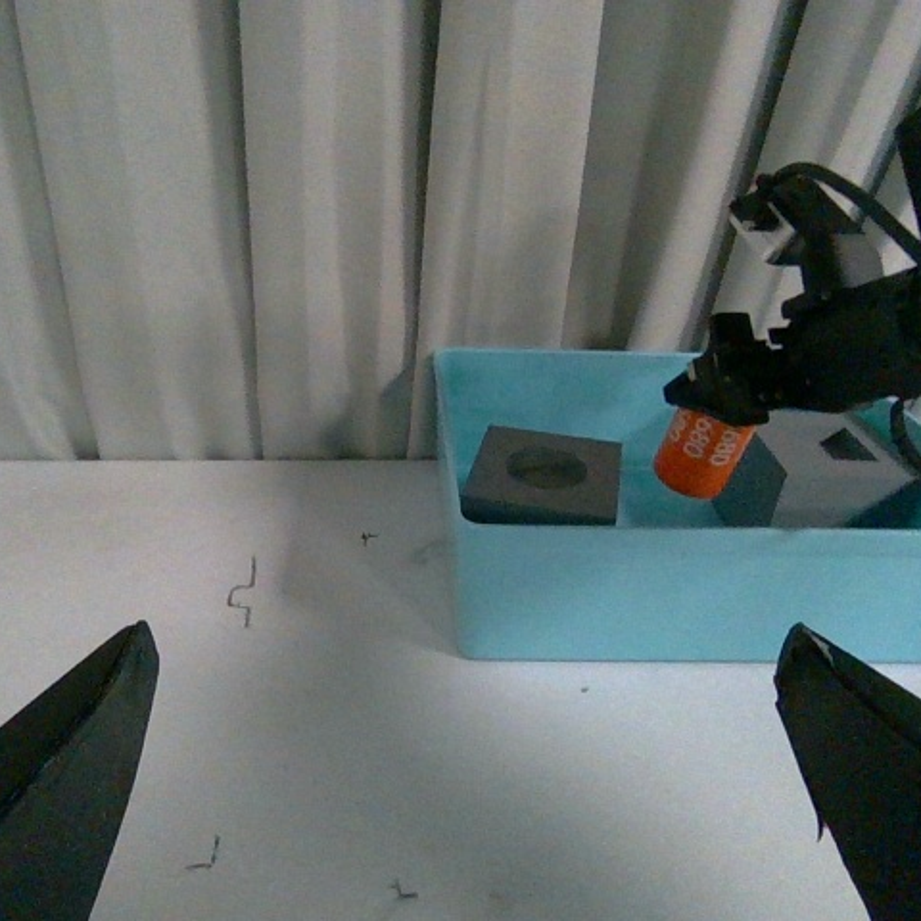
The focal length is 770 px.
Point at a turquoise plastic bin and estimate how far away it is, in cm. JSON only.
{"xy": [741, 590], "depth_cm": 41.6}
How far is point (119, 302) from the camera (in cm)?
54.9
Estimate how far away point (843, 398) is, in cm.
34.0
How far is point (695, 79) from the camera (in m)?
0.486
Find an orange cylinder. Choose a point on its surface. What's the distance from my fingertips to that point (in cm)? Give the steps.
Where the fingertips would meet: at (448, 633), depth ≈ 10.2 cm
Orange cylinder: at (699, 455), depth ≈ 42.4 cm
Forward = object depth - fingertip depth = 42.4 - 10.2 = 32.2 cm
Right of the fingertips ≈ 16.8 cm
Down from the fingertips ≈ -3.0 cm
Distance = √(forward² + right² + down²) = √(32.2² + 16.8² + (-3.0)²) = 36.4 cm
